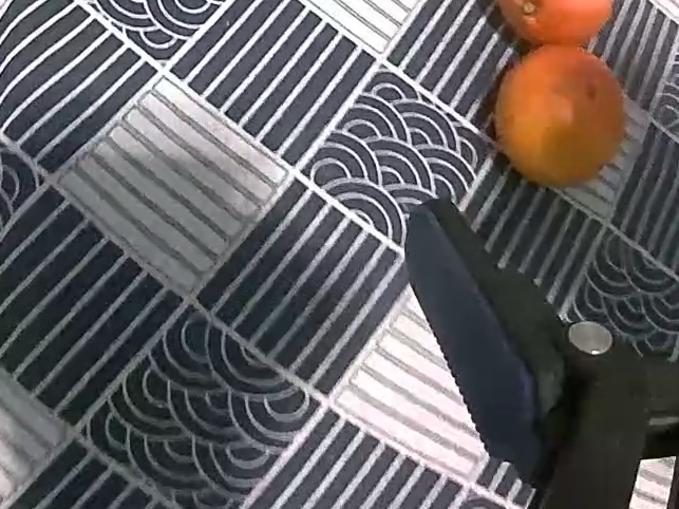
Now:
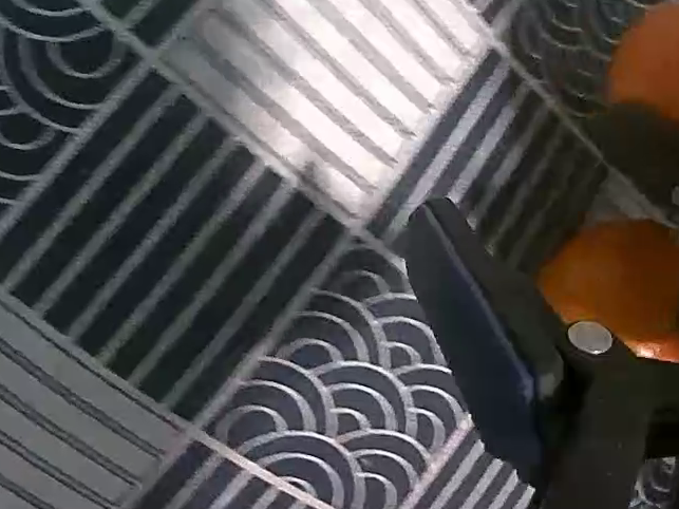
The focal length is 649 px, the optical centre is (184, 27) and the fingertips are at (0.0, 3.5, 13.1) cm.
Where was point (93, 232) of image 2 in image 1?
[233, 55]
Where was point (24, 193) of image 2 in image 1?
[194, 34]
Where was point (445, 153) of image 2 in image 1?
[434, 21]
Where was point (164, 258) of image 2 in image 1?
[273, 70]
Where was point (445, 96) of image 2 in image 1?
out of view
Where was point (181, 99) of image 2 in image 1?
out of view
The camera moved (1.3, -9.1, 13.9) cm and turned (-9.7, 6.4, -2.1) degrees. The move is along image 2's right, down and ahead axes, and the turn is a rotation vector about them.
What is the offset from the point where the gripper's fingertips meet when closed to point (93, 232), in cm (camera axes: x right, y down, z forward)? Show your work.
Match in image 1: (233, 55)
Lens distortion: small
Without the rotation = (233, 55) rotated by (9.7, -6.4, 2.1) degrees = (161, -55)
Disparity in y = -55 - 232 = -287 px
Pixels from centre = -55 - 27 = -82 px
Depth = (focal length · move down - pixels from centre · move ahead) / disparity = (649 · (-9.1) - (-82) · 13.9) / (-287) = (-5905.9 - (-1139.8)) / (-287) = -4766.1 / (-287) = 16.6 cm
Right of the camera ≈ -2.4 cm
Down from the camera ≈ 5.5 cm
From the fingertips = (right, down, depth) - fingertips = (-2.4, 5.5, 16.6) - (0.0, 3.5, 13.1) = (-2.4, 2.0, 3.5) cm
Would closing now pinch that exact spot? no
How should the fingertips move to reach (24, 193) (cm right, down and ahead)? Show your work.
Match in image 1: (194, 34)
Lens distortion: small
Without the rotation = (194, 34) rotated by (9.7, -6.4, 2.1) degrees = (123, -78)
Disparity in y = -78 - 193 = -271 px
Pixels from centre = -78 - 27 = -105 px
Depth = (focal length · move down - pixels from centre · move ahead) / disparity = (649 · (-9.1) - (-105) · 13.9) / (-271) = (-5905.9 - (-1459.5)) / (-271) = -4446.4 / (-271) = 16.4 cm
Right of the camera ≈ -4.2 cm
Down from the camera ≈ 4.4 cm
From the fingertips = (right, down, depth) - fingertips = (-4.2, 4.4, 16.4) - (0.0, 3.5, 13.1) = (-4.2, 0.9, 3.3) cm
Would closing now pinch that exact spot? no
